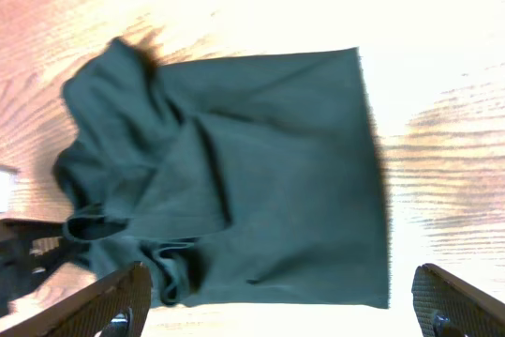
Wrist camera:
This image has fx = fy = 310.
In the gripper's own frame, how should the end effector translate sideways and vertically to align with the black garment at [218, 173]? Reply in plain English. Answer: Move the gripper 5.9 cm left and 5.1 cm down.
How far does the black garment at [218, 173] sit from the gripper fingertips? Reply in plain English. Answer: The gap is 19.9 cm.
